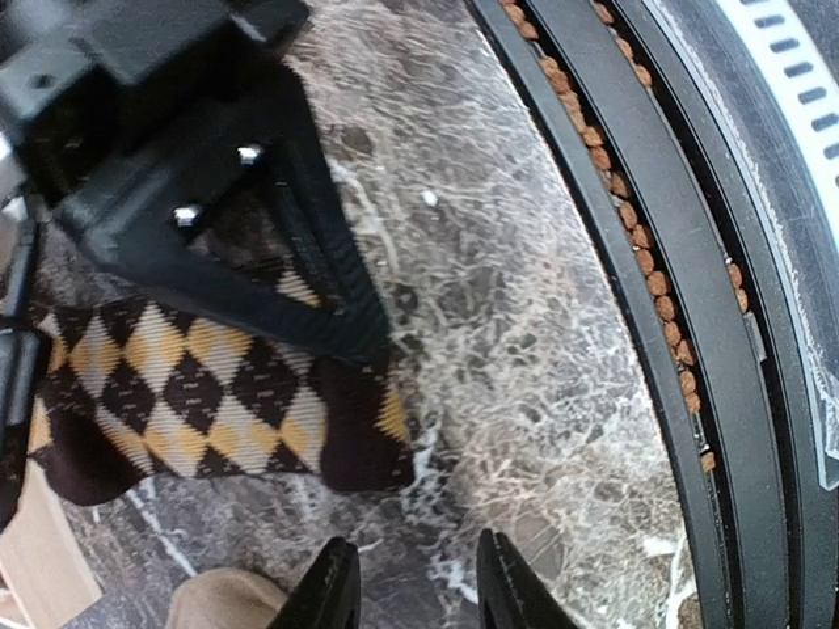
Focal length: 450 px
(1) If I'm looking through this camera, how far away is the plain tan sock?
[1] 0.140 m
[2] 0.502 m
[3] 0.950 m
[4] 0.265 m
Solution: [1] 0.140 m
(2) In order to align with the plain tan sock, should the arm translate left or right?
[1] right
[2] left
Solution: [2] left
